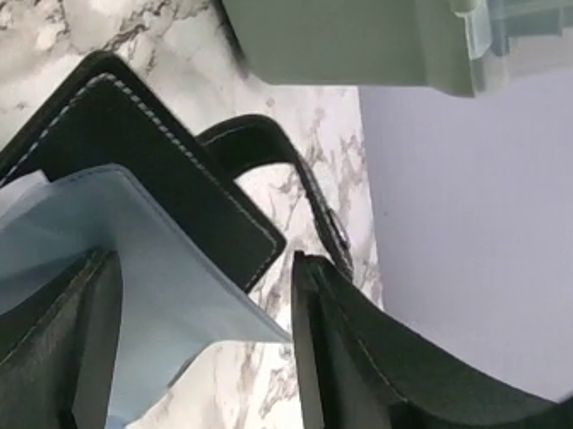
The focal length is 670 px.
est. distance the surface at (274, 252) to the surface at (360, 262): 0.393m.
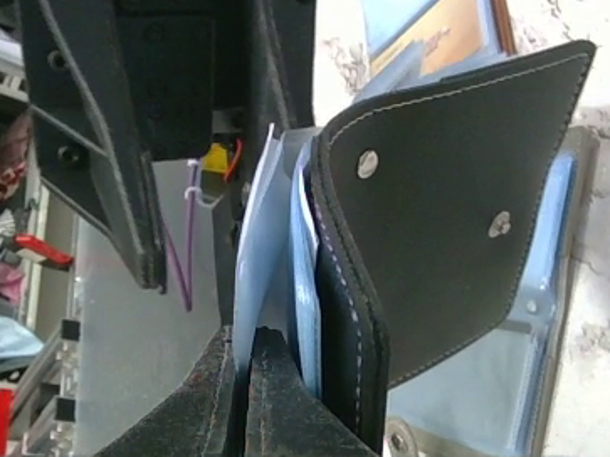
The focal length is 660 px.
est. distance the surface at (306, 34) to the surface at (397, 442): 0.222m.
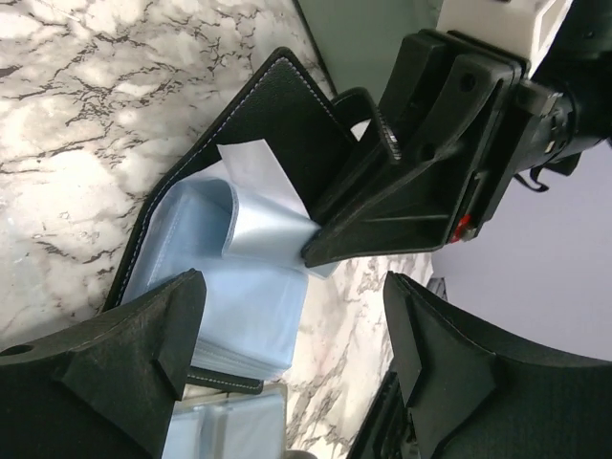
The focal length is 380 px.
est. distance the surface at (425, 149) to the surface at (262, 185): 0.075m.
